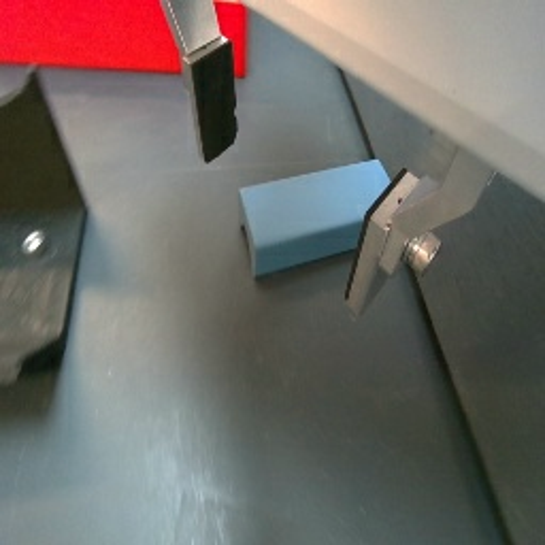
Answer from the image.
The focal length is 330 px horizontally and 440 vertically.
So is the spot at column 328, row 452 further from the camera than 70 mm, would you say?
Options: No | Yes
Yes
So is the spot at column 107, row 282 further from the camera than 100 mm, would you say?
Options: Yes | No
Yes
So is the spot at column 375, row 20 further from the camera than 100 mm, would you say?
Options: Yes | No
No
